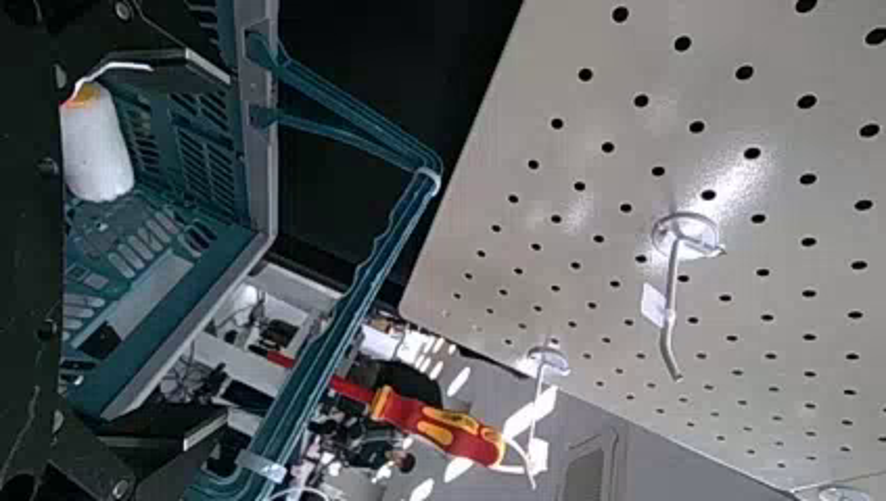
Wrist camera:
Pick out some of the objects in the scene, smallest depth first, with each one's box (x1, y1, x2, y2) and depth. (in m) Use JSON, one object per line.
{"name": "white pegboard", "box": [401, 0, 886, 491], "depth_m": 0.225}
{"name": "white metal hook", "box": [652, 213, 725, 382], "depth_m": 0.252}

